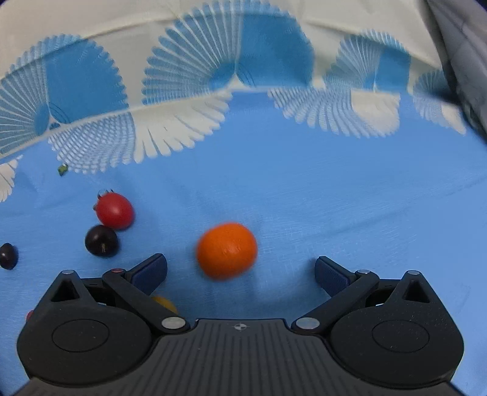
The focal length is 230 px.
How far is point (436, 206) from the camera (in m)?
0.179
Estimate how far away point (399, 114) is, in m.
0.301
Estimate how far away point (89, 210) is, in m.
0.177
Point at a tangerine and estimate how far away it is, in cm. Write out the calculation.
Position in the image: (227, 250)
Edges: (199, 264), (254, 237)
Size in pixels = √((254 - 199)² + (264 - 237)²) = 61 px
True size ≈ 3.6 cm
Depth = focal length × true size / size in pixels = 230 × 3.6 / 61 = 13.6 cm
